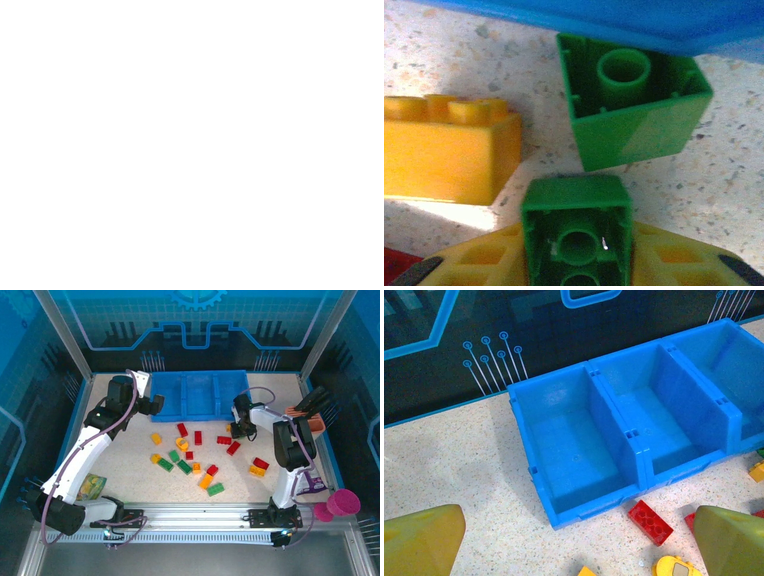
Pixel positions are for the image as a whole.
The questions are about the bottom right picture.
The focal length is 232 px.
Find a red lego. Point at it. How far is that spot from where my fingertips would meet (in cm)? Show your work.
Where the fingertips would meet: pixel (577, 517), depth ≈ 9.3 cm
Red lego: pixel (650, 522), depth ≈ 35.7 cm
Forward = object depth - fingertip depth = 35.7 - 9.3 = 26.4 cm
Right of the fingertips ≈ 11.7 cm
Down from the fingertips ≈ 10.5 cm
Distance = sqrt(forward^2 + right^2 + down^2) = sqrt(26.4^2 + 11.7^2 + 10.5^2) = 30.7 cm
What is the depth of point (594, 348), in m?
0.563
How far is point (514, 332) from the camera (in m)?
0.468
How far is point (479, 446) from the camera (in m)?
0.474
